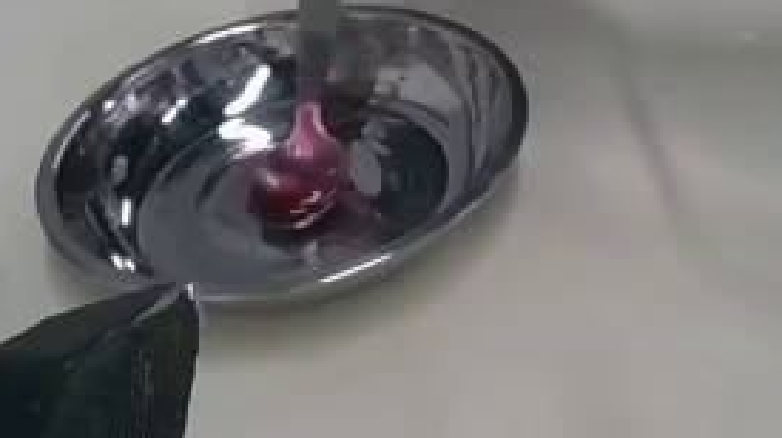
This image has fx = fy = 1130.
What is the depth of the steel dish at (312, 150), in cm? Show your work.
Real size ≈ 13.5 cm
Opposite edges: (42, 218), (527, 97)
Apparent size = √((527 - 42)² + (218 - 97)²) = 500 px
Depth = focal length × real size / apparent size = 1130 × 13.5 / 500 = 30.5 cm
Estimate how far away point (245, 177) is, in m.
0.329
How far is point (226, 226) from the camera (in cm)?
31.3
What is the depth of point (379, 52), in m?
0.350
